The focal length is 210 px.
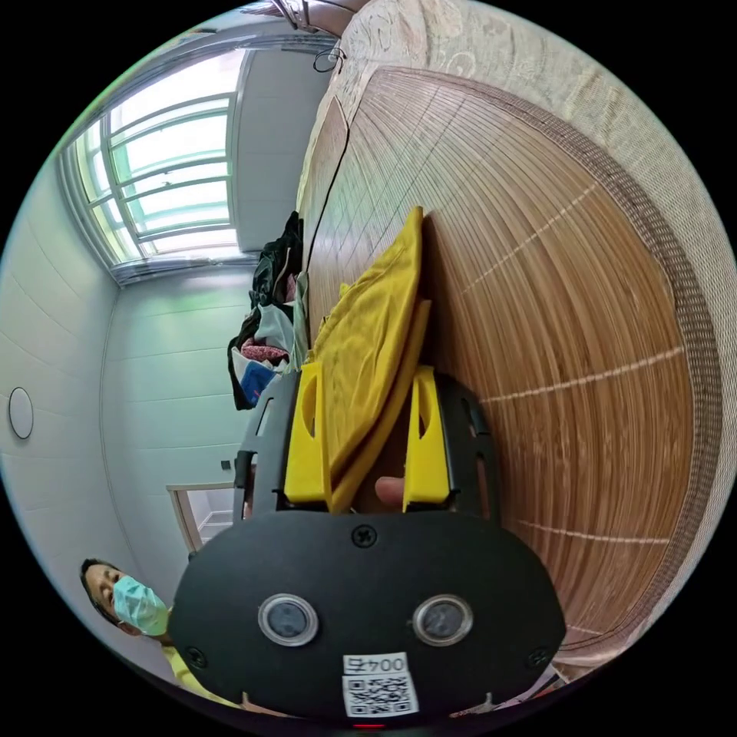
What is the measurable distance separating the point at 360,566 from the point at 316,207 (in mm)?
873

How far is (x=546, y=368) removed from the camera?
8.5cm

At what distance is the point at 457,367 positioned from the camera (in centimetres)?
14.8

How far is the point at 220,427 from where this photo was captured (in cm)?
224.7

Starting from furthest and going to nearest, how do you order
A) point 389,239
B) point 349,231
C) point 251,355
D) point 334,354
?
point 251,355, point 334,354, point 349,231, point 389,239

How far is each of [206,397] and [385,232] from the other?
114.79 inches

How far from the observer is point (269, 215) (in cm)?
194.7

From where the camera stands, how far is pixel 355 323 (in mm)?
319

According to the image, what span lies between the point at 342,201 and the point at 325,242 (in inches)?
5.86

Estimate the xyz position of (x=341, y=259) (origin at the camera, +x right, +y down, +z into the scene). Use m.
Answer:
(-0.058, -0.237, 0.404)

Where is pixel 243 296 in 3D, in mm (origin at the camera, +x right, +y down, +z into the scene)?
(-1805, -1113, 2661)

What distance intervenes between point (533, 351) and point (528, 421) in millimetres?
37

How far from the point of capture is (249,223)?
1.970 metres

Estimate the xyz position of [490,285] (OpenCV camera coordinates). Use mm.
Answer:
(74, -54, 113)

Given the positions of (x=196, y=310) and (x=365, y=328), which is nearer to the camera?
(x=365, y=328)

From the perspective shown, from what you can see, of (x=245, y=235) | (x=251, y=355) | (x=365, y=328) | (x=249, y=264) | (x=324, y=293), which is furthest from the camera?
(x=249, y=264)

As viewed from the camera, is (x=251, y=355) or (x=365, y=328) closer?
(x=365, y=328)

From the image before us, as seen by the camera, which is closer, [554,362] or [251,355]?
[554,362]

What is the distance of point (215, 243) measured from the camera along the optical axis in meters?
2.246

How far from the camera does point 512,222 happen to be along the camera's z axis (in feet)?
0.286

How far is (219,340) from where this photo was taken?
2.430 m

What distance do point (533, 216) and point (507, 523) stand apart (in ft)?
0.586

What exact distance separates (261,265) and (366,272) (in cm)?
114.2
